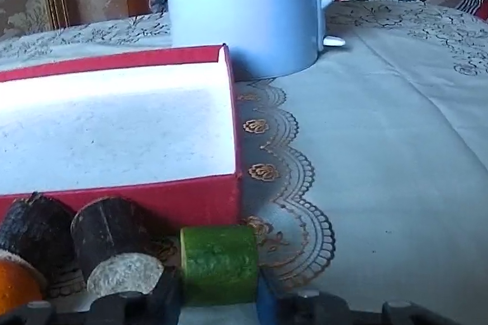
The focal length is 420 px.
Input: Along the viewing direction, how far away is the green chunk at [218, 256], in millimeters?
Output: Approximately 133 millimeters.
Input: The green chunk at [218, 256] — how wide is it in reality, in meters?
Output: Approximately 0.025 meters.
